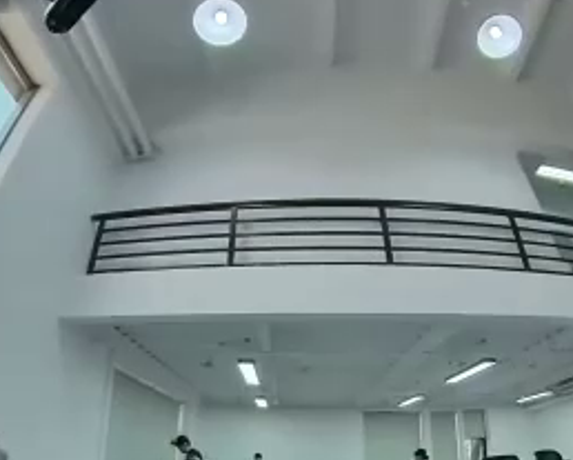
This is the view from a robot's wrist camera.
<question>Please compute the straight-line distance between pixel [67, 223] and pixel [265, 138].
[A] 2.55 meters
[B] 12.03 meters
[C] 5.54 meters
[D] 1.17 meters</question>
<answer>[A] 2.55 meters</answer>
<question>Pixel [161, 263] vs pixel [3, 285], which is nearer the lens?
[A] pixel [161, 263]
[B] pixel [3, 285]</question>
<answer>[B] pixel [3, 285]</answer>
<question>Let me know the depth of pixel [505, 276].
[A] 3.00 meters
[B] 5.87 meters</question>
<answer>[A] 3.00 meters</answer>
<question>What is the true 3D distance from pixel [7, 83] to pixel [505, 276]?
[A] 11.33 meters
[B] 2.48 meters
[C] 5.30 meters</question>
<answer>[C] 5.30 meters</answer>
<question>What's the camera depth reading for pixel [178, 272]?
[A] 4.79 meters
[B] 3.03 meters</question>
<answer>[B] 3.03 meters</answer>
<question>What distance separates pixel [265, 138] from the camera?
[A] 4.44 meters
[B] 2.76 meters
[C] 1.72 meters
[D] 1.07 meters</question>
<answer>[A] 4.44 meters</answer>
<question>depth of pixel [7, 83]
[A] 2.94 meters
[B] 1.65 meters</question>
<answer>[A] 2.94 meters</answer>
